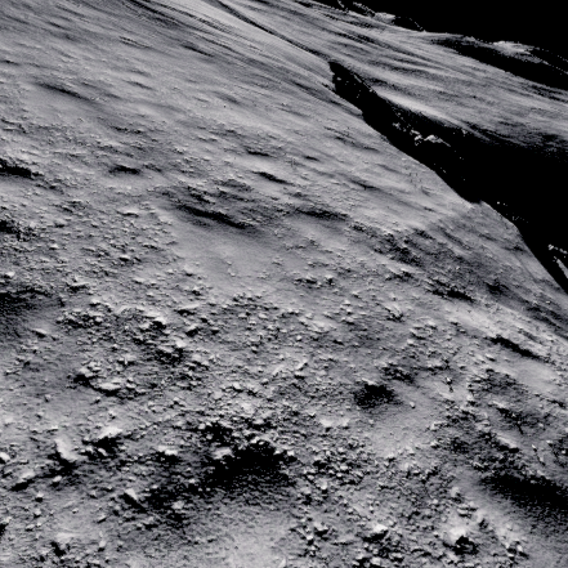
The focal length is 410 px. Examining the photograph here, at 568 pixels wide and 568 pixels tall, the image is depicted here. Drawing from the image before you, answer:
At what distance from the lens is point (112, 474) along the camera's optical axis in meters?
2.44

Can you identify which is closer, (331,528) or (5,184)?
(331,528)

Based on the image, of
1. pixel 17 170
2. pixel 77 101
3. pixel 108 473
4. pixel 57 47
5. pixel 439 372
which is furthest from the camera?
pixel 57 47

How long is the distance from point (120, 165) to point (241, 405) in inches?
151

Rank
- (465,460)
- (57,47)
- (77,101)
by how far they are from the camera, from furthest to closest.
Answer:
(57,47), (77,101), (465,460)

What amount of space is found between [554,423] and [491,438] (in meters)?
0.88

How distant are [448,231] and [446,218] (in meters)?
0.55

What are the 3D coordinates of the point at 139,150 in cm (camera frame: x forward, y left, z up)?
(588, 214, 201)

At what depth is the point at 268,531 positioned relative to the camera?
8.20 ft

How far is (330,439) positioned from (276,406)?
451mm

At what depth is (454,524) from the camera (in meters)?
2.92

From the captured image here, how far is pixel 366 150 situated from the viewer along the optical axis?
10.1 m

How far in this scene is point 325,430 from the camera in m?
3.16

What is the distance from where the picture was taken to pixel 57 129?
559 cm

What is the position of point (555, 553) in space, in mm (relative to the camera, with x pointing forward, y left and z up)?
(3015, -1819, -1786)

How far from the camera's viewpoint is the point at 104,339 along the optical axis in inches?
123

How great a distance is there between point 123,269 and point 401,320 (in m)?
2.92

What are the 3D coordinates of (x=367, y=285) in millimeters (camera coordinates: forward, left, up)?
(4903, -977, 11)

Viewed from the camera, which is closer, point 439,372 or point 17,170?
point 439,372

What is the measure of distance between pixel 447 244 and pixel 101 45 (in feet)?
31.2

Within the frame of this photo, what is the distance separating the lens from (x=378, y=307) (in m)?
4.62

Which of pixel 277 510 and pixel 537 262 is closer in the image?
pixel 277 510

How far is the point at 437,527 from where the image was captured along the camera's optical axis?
287 centimetres
